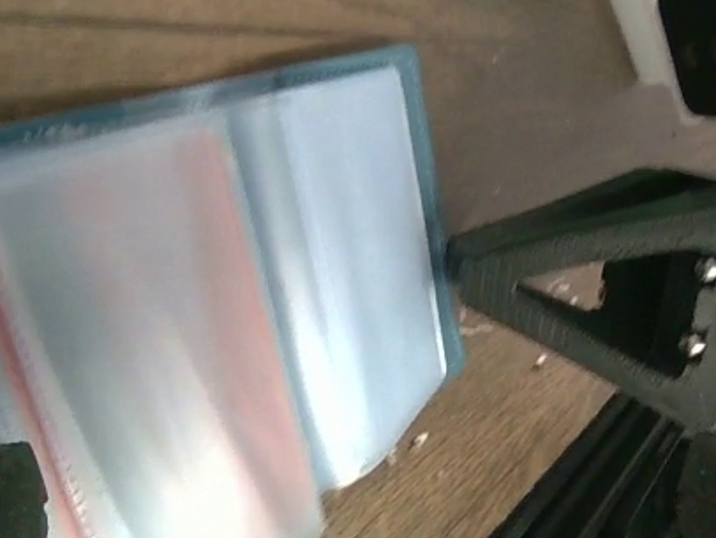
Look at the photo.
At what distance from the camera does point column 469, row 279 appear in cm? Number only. 19.7
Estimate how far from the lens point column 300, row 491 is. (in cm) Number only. 15.5
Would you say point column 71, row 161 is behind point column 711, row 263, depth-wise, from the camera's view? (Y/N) N
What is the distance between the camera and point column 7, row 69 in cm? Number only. 11.7
